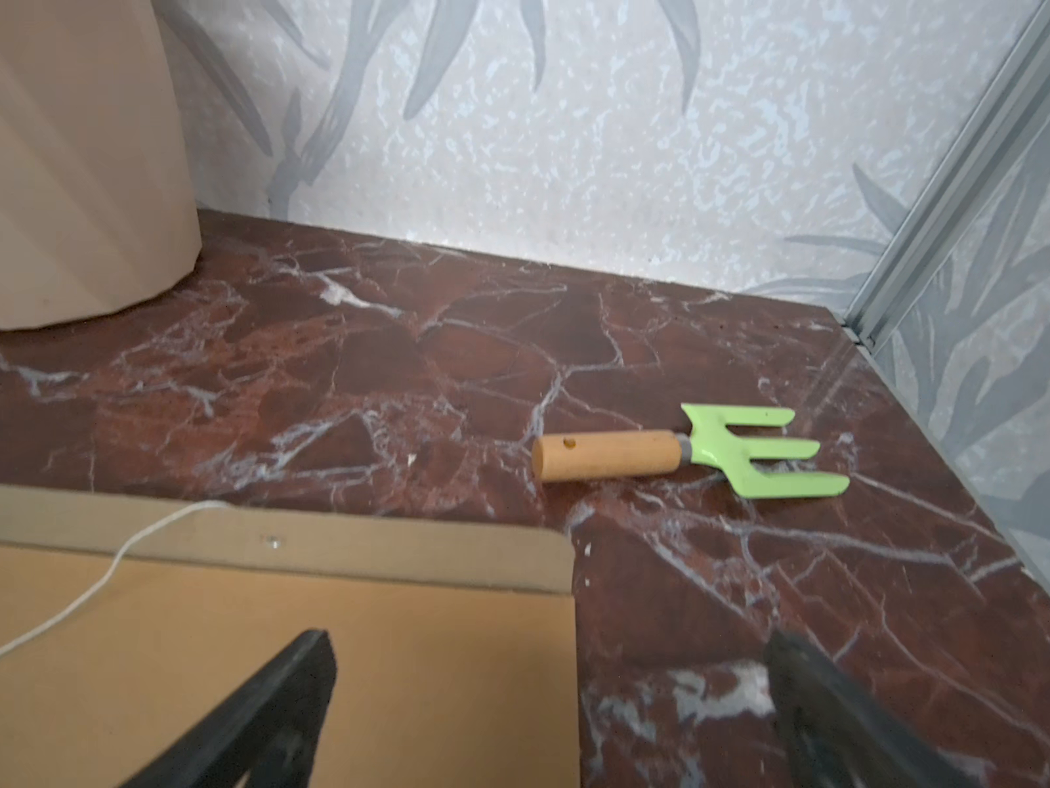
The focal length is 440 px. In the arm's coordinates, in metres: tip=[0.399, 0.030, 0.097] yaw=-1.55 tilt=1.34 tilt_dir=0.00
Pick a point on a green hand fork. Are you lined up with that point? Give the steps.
Green hand fork: pixel (583, 455)
Where the gripper would land if lowered straight down: (519, 765)
Gap right in the image ≈ 0.024 m
Gap up in the image ≈ 0.117 m
Image right, in the arm's axes = (cos(yaw), sin(yaw)) = (cos(-1.55), sin(-1.55)) = (0.021, -1.000)
Image up, in the arm's axes = (-sin(yaw), cos(yaw)) = (1.000, 0.021)
Move = gap right × image right + gap up × image up = 0.024 × (0.021, -1.000) + 0.117 × (1.000, 0.021) = (0.118, -0.022) m
New position = tip + move = (0.399, 0.030) + (0.118, -0.022) = (0.517, 0.008) m
Distance to move = √(0.118² + (-0.022)²) = 0.120 m
Lined up (within 0.02 m)? 0.120 ≥ 0.02, so no
